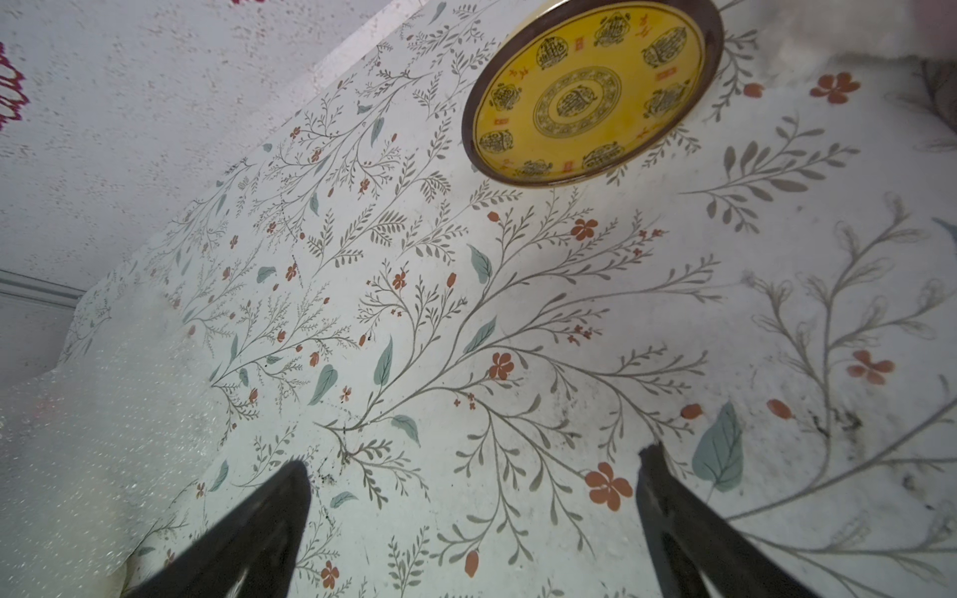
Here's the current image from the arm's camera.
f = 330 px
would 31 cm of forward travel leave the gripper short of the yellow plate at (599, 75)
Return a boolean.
False
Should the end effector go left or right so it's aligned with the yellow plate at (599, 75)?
right
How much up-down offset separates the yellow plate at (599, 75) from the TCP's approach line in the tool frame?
10.5 cm up.
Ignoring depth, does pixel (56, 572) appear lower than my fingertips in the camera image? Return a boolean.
True.
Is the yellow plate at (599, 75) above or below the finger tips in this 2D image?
Above.
